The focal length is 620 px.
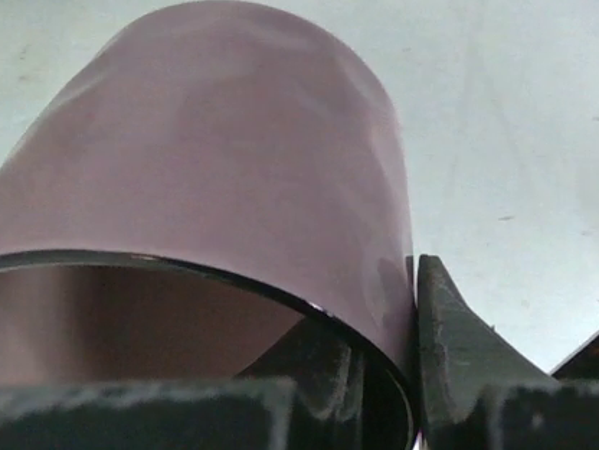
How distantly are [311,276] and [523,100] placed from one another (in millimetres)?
267

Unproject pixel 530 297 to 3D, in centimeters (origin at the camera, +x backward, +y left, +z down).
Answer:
(-35.4, -13.8, 4.4)

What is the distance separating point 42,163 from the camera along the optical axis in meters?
0.101

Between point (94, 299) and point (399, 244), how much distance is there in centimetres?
7.2

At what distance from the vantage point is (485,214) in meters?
0.328

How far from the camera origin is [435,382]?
0.073 m

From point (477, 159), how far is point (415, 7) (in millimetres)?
85

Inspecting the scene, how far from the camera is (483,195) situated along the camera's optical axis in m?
0.324

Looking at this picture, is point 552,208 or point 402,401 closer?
point 402,401

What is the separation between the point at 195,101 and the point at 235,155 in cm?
1.5

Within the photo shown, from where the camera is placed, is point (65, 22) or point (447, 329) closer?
point (447, 329)

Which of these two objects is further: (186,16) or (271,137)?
(186,16)

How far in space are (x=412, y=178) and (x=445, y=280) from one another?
19.5 cm

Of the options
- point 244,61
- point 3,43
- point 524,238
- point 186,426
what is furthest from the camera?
point 524,238

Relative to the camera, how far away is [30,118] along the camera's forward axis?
25.2 centimetres

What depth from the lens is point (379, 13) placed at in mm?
280

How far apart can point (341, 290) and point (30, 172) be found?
5.0cm

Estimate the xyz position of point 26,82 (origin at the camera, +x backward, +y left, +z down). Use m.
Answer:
(-0.248, 0.100, -0.053)

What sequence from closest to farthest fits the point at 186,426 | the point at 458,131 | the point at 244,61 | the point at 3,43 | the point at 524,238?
1. the point at 186,426
2. the point at 244,61
3. the point at 3,43
4. the point at 458,131
5. the point at 524,238

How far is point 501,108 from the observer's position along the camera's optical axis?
31.3 centimetres

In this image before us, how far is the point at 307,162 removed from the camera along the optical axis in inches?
4.05

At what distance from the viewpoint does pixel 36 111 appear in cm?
25.2

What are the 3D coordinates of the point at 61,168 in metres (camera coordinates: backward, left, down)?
(-0.099, 0.035, -0.009)
